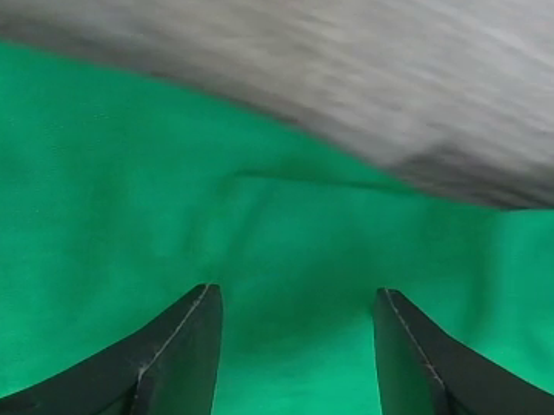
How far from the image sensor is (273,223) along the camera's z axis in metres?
0.151

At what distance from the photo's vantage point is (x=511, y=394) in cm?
8.1

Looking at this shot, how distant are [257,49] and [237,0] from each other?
0.040 ft

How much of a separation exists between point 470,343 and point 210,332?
6.8cm

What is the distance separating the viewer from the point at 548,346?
5.90 inches

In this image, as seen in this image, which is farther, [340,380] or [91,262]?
[340,380]

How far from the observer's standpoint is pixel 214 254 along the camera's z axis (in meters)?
0.152

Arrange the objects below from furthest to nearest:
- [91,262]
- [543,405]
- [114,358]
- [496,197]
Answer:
[496,197], [91,262], [114,358], [543,405]

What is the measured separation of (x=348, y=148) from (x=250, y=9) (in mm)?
43

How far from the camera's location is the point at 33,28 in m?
0.144

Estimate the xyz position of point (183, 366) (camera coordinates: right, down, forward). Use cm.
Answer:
(-1.6, 2.8, 10.5)

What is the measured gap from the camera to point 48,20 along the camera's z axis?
0.470 feet

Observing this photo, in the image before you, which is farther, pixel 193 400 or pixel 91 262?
pixel 91 262

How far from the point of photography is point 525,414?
7.1cm

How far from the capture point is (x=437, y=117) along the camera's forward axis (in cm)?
15.4

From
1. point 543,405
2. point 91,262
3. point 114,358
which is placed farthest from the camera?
point 91,262

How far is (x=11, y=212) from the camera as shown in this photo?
13.4 cm

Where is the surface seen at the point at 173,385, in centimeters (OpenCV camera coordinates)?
(-1.7, 2.9, 9.7)

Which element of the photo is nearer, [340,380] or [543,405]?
[543,405]

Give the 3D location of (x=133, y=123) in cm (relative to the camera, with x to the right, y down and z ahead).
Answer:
(-3.3, -1.9, 14.2)

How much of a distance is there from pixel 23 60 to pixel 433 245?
0.107 metres

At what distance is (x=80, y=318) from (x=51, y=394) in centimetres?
6.5

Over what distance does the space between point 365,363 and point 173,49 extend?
0.097 m
